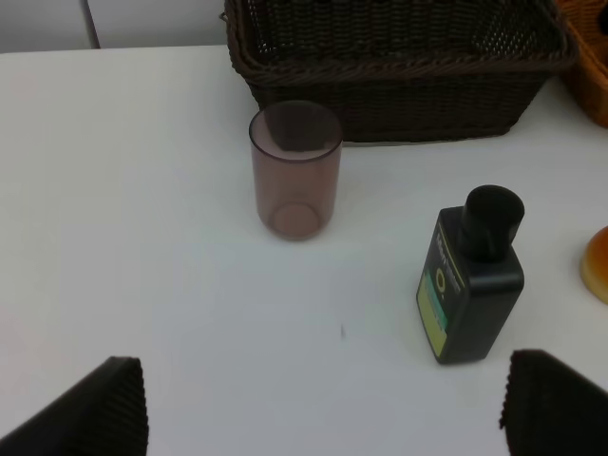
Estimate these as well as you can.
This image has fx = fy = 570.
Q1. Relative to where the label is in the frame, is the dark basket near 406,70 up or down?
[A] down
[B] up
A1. B

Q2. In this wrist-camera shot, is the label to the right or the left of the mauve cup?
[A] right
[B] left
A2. A

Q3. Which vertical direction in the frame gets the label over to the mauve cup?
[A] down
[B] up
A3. B

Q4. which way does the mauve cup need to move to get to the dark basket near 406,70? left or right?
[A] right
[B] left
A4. A

